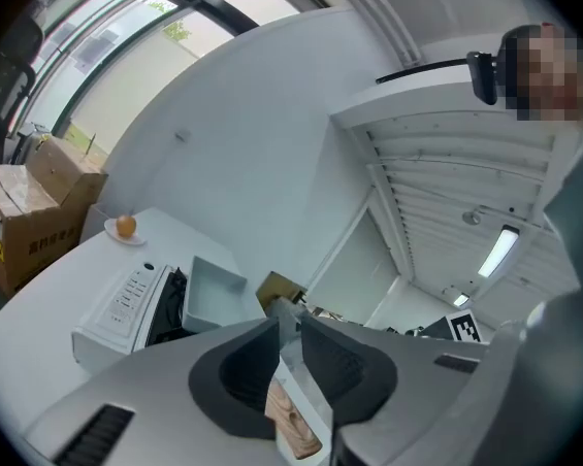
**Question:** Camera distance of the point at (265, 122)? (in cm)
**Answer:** 114.4

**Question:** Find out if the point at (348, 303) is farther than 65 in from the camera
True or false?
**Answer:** True.

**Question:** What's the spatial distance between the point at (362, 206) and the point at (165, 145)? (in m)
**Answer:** 2.214

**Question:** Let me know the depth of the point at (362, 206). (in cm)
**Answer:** 200.5

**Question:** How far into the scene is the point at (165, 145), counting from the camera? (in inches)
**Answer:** 33.7

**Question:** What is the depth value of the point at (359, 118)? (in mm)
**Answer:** 1218

